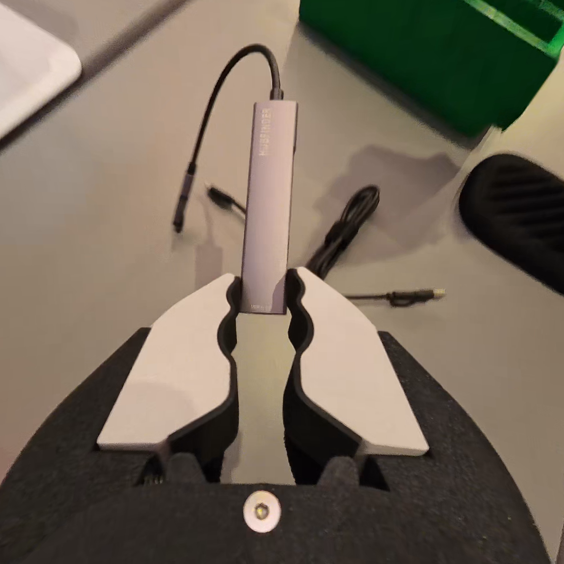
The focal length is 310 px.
[INFO] shallower of the point at (8, 376) and the point at (335, 217): point at (8, 376)
[INFO] farther from viewpoint the point at (102, 398) vs the point at (182, 224): point at (182, 224)
[INFO] viewer distance to the point at (142, 410) (metres): 0.066
